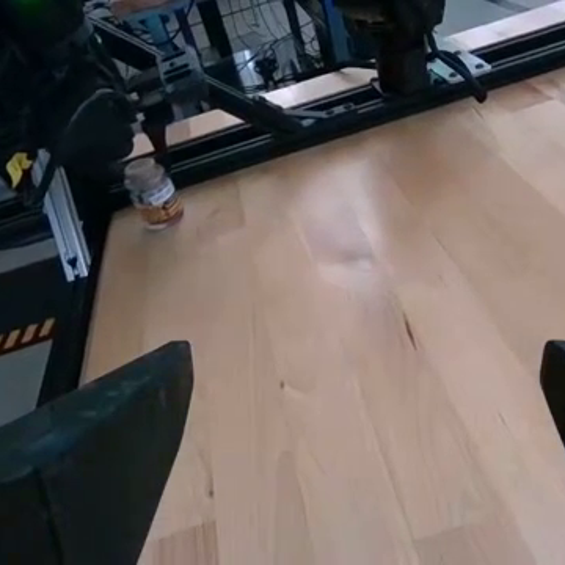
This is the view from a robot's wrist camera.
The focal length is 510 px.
Robot, how far are your fingertips from the small jar @ column 149, row 182? Give it in centimeters. Format: JSON
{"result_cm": 41.6}
